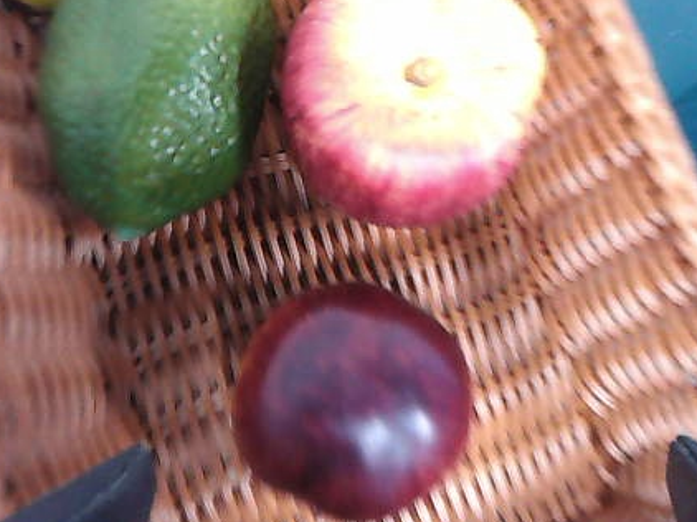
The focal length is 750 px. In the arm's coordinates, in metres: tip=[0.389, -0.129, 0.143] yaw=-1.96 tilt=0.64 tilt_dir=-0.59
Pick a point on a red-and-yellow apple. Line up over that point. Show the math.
Red-and-yellow apple: at (410, 83)
Where the gripper would land: (386, 468)
Offset right in the picture ≈ 0.005 m
Offset up in the picture ≈ 0.092 m
Picture right, in the arm's axes = (cos(yaw), sin(yaw)) = (cos(-1.96), sin(-1.96)) = (-0.379, -0.925)
Picture up, in the arm's axes = (-sin(yaw), cos(yaw)) = (0.925, -0.379)
Move = offset right × picture right + offset up × picture up = 0.005 × (-0.379, -0.925) + 0.092 × (0.925, -0.379) = (0.083, -0.039) m
Goal = tip + move = (0.389, -0.129) + (0.083, -0.039) = (0.472, -0.168) m
Length of the move = √(0.083² + (-0.039)²) = 0.092 m
Lined up to begin with (within 0.02 m)? 0.092 ≥ 0.02, so no
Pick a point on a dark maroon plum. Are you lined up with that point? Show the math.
Dark maroon plum: at (354, 398)
Where the gripper would land: (386, 468)
Offset right in the picture ≈ -0.007 m
Offset up in the picture ≈ 0.015 m
Picture right, in the arm's axes = (cos(yaw), sin(yaw)) = (cos(-1.96), sin(-1.96)) = (-0.379, -0.925)
Picture up, in the arm's axes = (-sin(yaw), cos(yaw)) = (0.925, -0.379)
Move = offset right × picture right + offset up × picture up = -0.007 × (-0.379, -0.925) + 0.015 × (0.925, -0.379) = (0.017, 0.001) m
Goal = tip + move = (0.389, -0.129) + (0.017, 0.001) = (0.406, -0.128) m
Length of the move = √(0.017² + 0.001²) = 0.017 m
Lined up (within 0.02 m)? 0.017 < 0.02, so yes
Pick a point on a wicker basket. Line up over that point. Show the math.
Wicker basket: at (616, 299)
Where the gripper would land: (386, 468)
Offset right in the picture ≈ 0.073 m
Offset up in the picture ≈ 0.049 m
Picture right, in the arm's axes = (cos(yaw), sin(yaw)) = (cos(-1.96), sin(-1.96)) = (-0.379, -0.925)
Picture up, in the arm's axes = (-sin(yaw), cos(yaw)) = (0.925, -0.379)
Move = offset right × picture right + offset up × picture up = 0.073 × (-0.379, -0.925) + 0.049 × (0.925, -0.379) = (0.018, -0.086) m
Goal = tip + move = (0.389, -0.129) + (0.018, -0.086) = (0.407, -0.215) m
Length of the move = √(0.018² + (-0.086)²) = 0.088 m
Lined up to begin with (within 0.02 m)? 0.088 ≥ 0.02, so no
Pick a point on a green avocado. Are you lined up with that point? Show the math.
Green avocado: at (156, 70)
Where the gripper would land: (386, 468)
Offset right in the picture ≈ -0.057 m
Offset up in the picture ≈ 0.095 m
Picture right, in the arm's axes = (cos(yaw), sin(yaw)) = (cos(-1.96), sin(-1.96)) = (-0.379, -0.925)
Picture up, in the arm's axes = (-sin(yaw), cos(yaw)) = (0.925, -0.379)
Move = offset right × picture right + offset up × picture up = -0.057 × (-0.379, -0.925) + 0.095 × (0.925, -0.379) = (0.109, 0.017) m
Goal = tip + move = (0.389, -0.129) + (0.109, 0.017) = (0.498, -0.112) m
Length of the move = √(0.109² + 0.017²) = 0.110 m
Lined up (within 0.02 m)? 0.110 ≥ 0.02, so no
